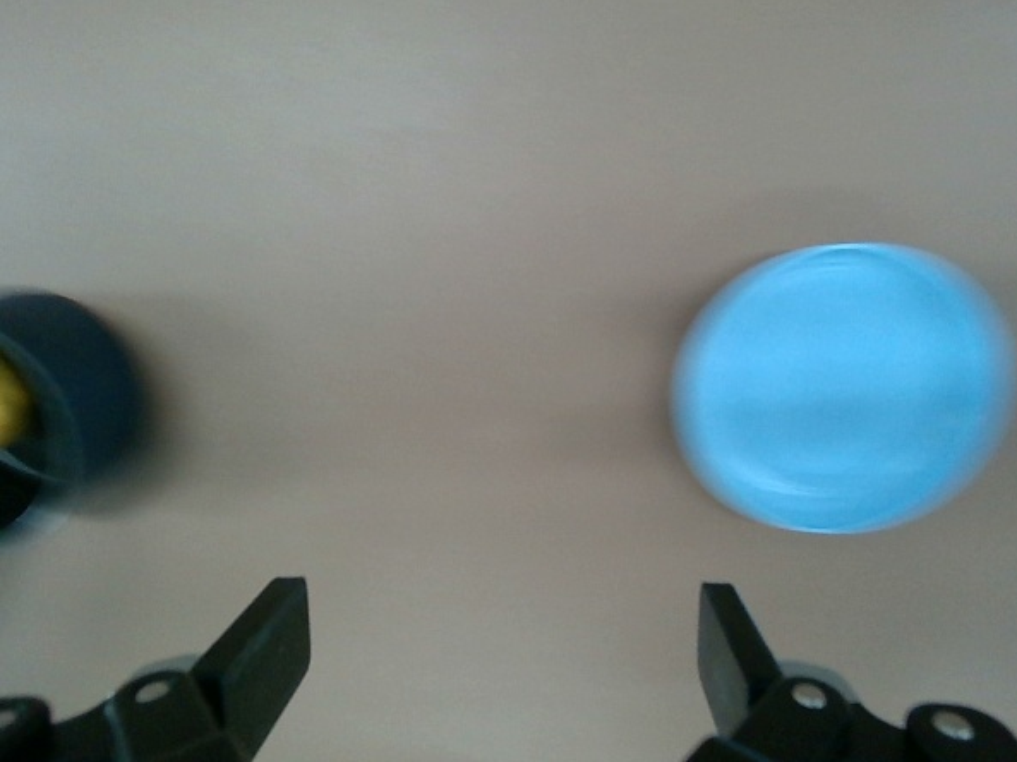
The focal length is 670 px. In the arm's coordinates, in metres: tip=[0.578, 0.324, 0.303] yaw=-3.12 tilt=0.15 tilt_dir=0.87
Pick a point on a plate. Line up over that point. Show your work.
Plate: at (841, 388)
Going straight down, the gripper lands at: (576, 337)
Error right in the image ≈ 0.183 m
Error up in the image ≈ -0.034 m
Image right, in the arm's axes = (cos(yaw), sin(yaw)) = (cos(-3.12), sin(-3.12)) = (-1.000, -0.022)
Image up, in the arm's axes = (-sin(yaw), cos(yaw)) = (0.022, -1.000)
Move = error right × image right + error up × image up = 0.183 × (-1.000, -0.022) + (-0.034) × (0.022, -1.000) = (-0.184, 0.030) m
Target = tip + move = (0.578, 0.324) + (-0.184, 0.030) = (0.394, 0.354) m
Distance to move = √((-0.184)² + 0.030²) = 0.186 m
Lined up to begin with (within 0.02 m)? 0.186 ≥ 0.02, so no
